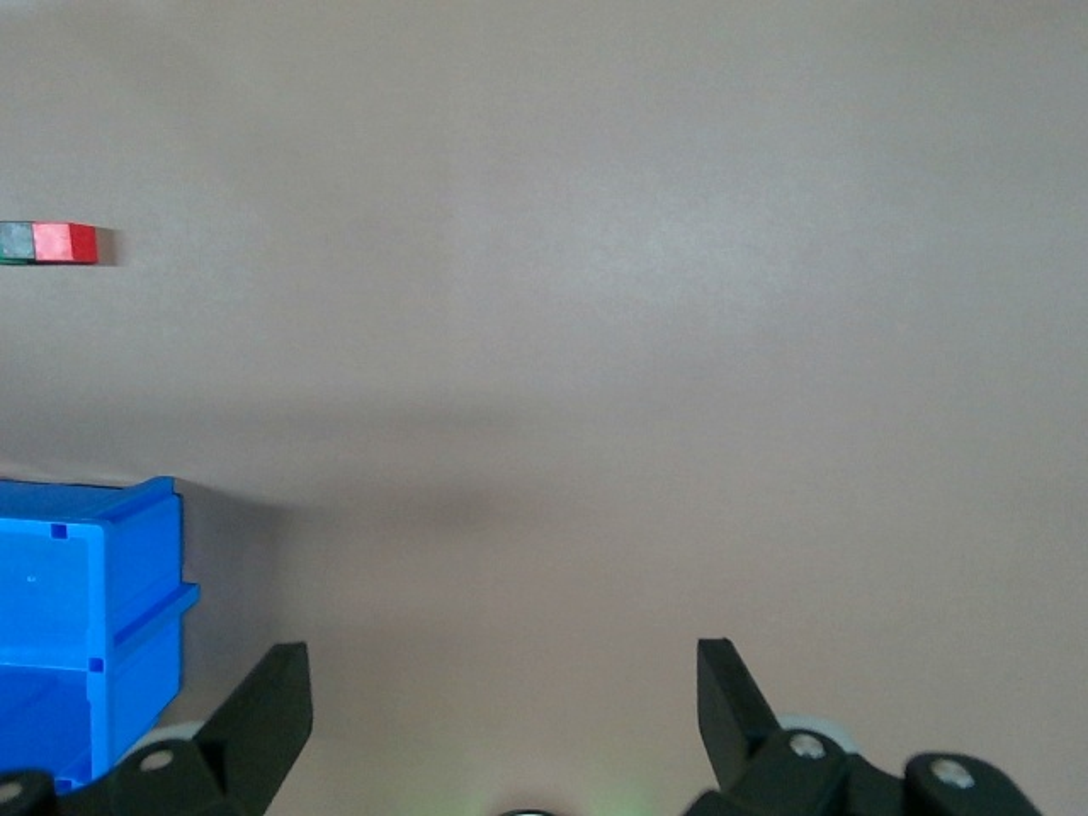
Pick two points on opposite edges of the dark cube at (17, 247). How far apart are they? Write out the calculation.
Real size ≈ 3.9 cm
Edge pixels: (17, 221), (17, 264)
Size in pixels = 264 - 221 = 43 px
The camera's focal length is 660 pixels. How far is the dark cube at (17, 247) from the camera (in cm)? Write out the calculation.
Distance from the camera = focal length × real size / size in pixels = 660 × 3.9 / 43 = 59.9 cm
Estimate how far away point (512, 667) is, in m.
0.709
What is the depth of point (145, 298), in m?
0.662
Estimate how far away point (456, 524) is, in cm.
68.8
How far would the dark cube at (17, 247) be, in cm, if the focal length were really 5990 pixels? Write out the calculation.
Distance from the camera = focal length × real size / size in pixels = 5990 × 3.9 / 43 = 543.3 cm
